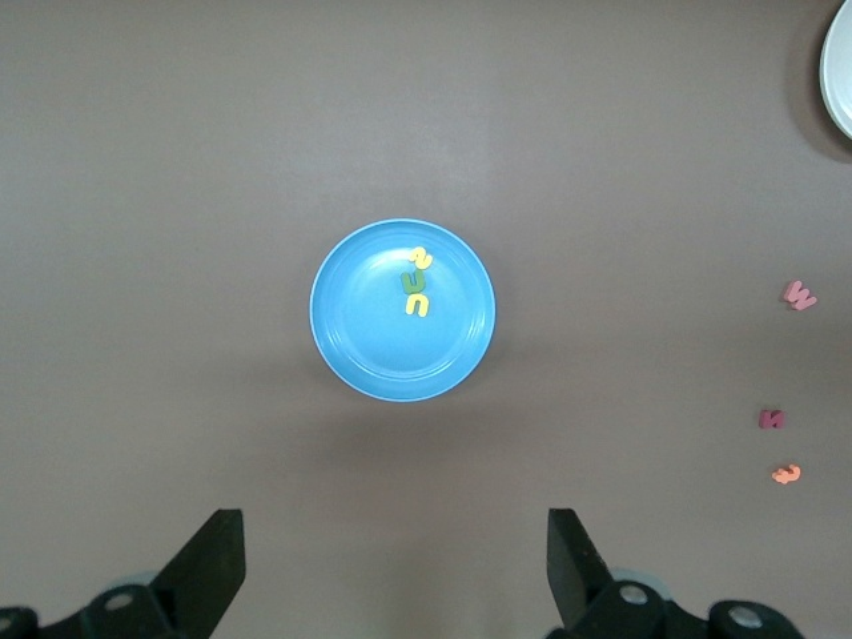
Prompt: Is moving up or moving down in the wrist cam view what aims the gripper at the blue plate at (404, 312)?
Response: Up

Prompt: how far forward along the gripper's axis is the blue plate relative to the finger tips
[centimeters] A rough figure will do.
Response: 41 cm

